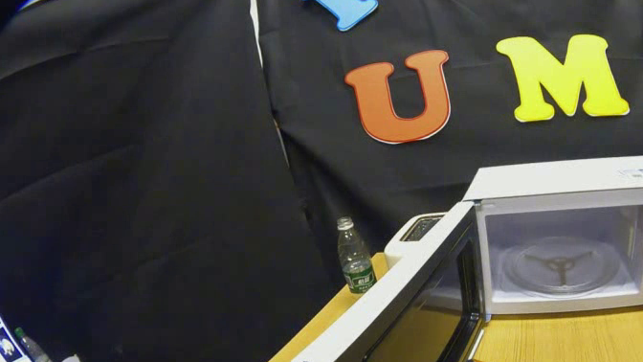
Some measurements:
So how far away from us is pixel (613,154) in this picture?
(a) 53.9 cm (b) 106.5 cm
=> (a)
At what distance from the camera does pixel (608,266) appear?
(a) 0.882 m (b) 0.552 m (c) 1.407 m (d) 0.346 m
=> (d)
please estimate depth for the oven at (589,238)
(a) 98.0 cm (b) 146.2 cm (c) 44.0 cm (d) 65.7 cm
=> (c)
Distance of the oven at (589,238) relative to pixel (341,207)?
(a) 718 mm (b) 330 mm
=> (a)
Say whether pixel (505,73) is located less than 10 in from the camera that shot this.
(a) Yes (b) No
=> (b)
